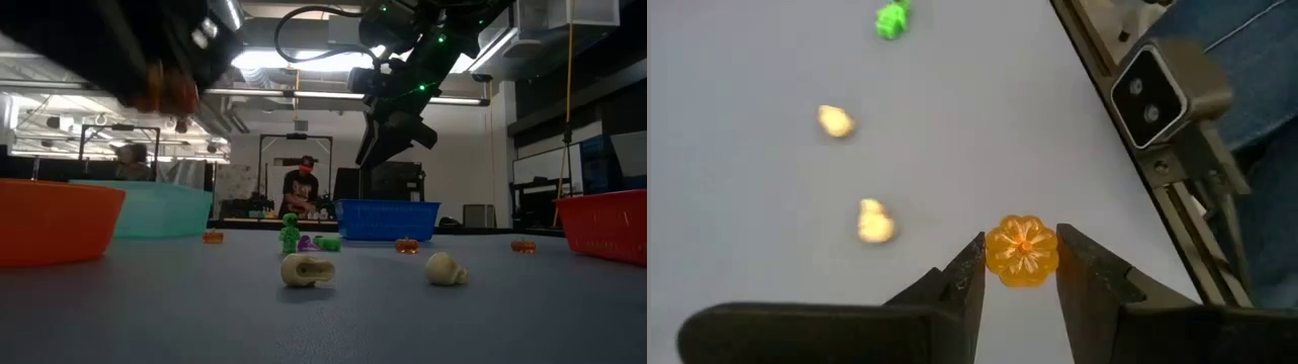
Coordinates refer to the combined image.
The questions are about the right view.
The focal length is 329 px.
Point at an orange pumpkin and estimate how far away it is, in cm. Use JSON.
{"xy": [1022, 251], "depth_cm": 9.8}
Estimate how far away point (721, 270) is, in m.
0.17
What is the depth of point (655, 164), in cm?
19.2
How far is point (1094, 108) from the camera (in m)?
0.21
